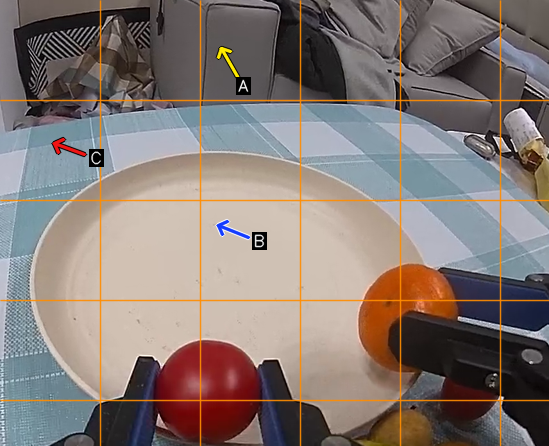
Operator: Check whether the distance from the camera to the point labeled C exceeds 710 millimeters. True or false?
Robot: False.
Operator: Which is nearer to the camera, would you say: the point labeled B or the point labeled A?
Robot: The point labeled B.
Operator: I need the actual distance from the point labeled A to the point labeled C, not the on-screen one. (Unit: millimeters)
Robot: Around 635 millimeters.
